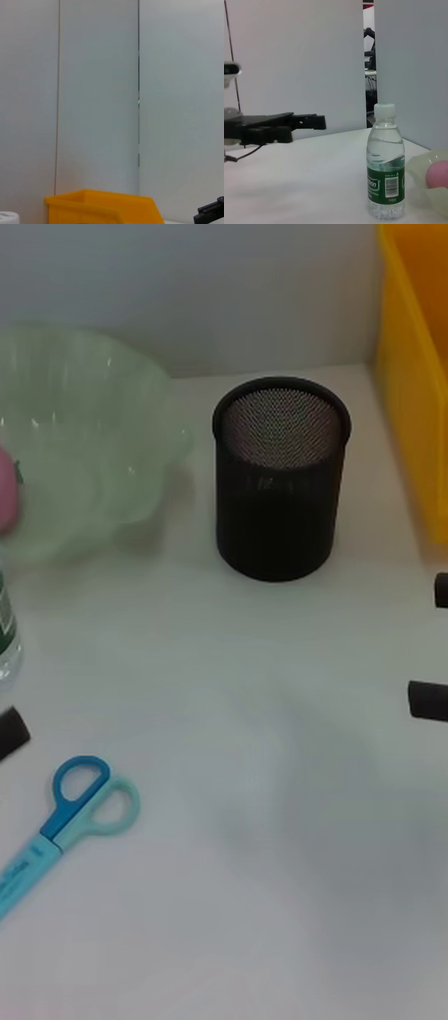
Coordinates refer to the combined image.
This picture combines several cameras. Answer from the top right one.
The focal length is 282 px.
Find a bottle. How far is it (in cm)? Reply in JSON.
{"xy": [385, 163], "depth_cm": 41.0}
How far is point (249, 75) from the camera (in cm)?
78.4
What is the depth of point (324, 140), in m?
0.846
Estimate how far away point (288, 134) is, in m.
0.401
